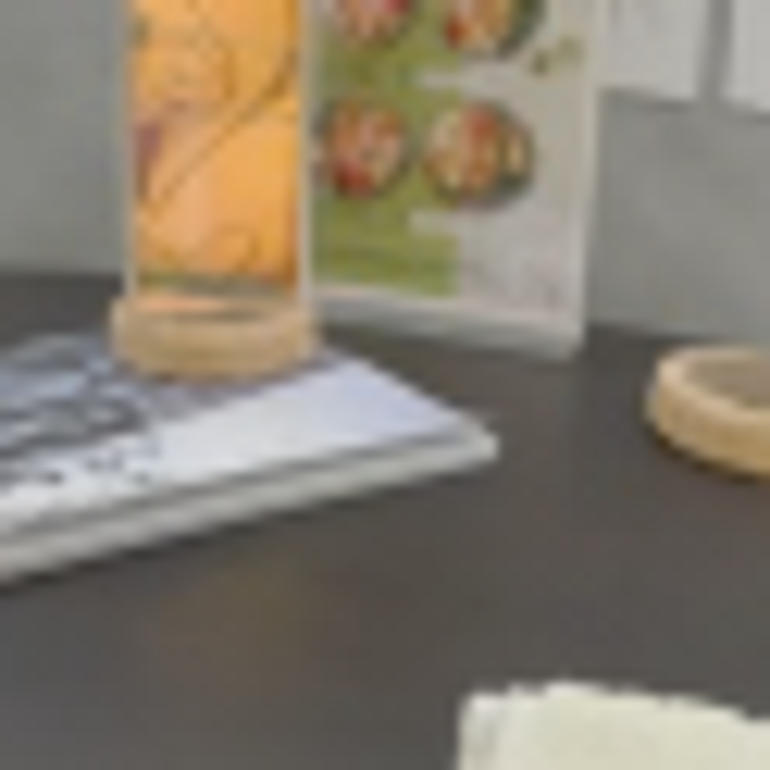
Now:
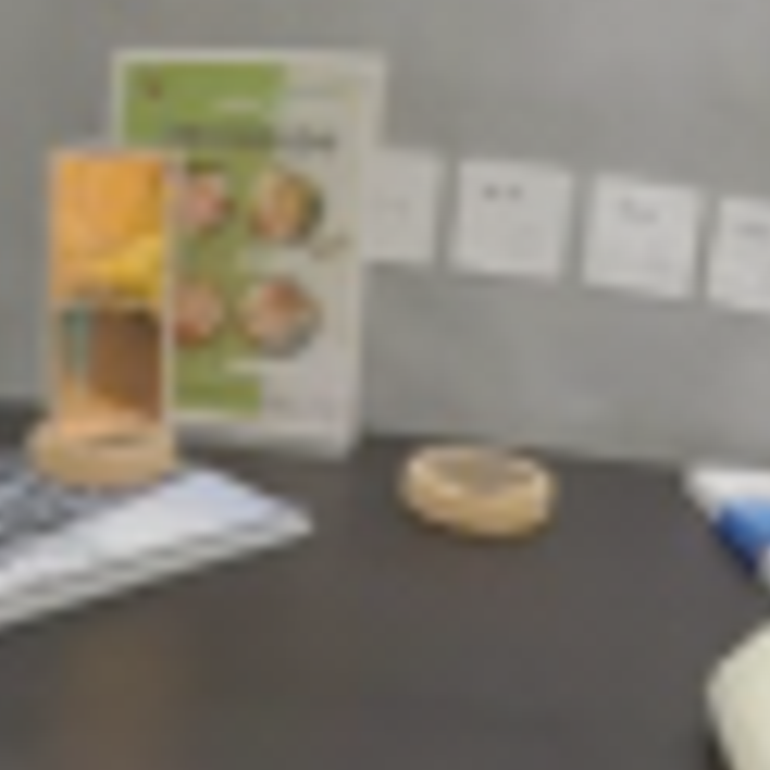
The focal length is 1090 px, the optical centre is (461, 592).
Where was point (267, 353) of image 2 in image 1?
[462, 206]
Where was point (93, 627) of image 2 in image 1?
[108, 596]
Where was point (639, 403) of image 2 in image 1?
out of view
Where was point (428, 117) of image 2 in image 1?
out of view
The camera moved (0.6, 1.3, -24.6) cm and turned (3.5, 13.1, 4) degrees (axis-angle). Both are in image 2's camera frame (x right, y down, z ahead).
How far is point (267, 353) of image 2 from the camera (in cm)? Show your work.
Same point in image 1: (462, 206)
Lens distortion: too large to triangulate
Depth ≈ 81.4 cm
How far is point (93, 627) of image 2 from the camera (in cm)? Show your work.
Same point in image 1: (108, 596)
Lens distortion: too large to triangulate
Depth ≈ 55.4 cm
